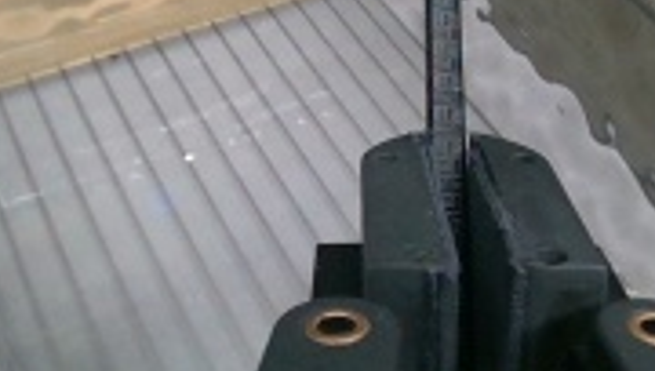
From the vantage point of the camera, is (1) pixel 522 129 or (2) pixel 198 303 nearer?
(2) pixel 198 303

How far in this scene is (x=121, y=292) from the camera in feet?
0.683

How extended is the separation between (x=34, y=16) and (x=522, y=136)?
0.503 feet

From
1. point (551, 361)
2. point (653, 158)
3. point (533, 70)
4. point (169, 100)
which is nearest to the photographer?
point (551, 361)

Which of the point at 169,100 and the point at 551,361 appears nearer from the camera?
the point at 551,361

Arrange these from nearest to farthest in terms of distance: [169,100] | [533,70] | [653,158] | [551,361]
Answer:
[551,361]
[653,158]
[533,70]
[169,100]

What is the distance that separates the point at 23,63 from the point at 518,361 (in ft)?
0.702

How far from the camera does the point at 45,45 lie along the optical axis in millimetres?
252

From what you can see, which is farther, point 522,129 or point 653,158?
point 522,129

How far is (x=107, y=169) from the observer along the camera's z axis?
0.231 meters

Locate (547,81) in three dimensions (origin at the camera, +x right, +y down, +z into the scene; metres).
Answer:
(0.061, -0.029, 0.216)

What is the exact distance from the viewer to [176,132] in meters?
0.240

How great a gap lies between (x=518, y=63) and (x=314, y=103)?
65 millimetres

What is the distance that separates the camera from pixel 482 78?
9.57 inches

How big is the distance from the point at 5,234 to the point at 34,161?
0.025 metres

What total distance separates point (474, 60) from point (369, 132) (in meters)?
0.040

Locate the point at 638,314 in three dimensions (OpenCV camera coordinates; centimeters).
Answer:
(2.9, 1.2, 7.2)

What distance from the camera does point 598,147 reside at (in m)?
0.206

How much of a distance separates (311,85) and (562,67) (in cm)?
8.3

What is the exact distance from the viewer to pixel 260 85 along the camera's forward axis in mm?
253

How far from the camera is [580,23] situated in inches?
7.66

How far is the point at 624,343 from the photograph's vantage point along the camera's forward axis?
68mm

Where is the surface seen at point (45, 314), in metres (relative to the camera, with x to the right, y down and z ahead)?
(-0.070, 0.032, 0.204)
